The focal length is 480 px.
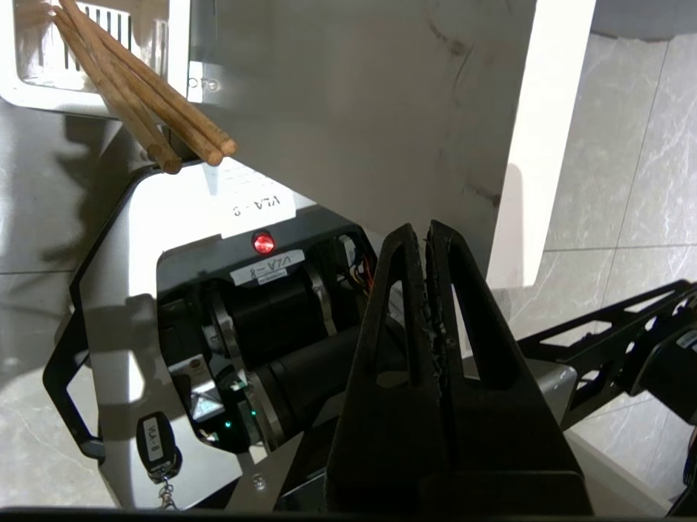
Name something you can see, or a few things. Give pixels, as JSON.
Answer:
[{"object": "chopsticks", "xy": [137, 96]}]

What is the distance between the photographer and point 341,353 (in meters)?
0.515

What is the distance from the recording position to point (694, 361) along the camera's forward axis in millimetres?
448

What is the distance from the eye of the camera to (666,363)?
462 millimetres

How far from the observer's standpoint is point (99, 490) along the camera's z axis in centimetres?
91.1

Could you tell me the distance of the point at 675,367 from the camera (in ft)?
1.496

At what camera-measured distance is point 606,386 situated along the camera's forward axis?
0.486m

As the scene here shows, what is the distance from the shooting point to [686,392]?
44.6 cm
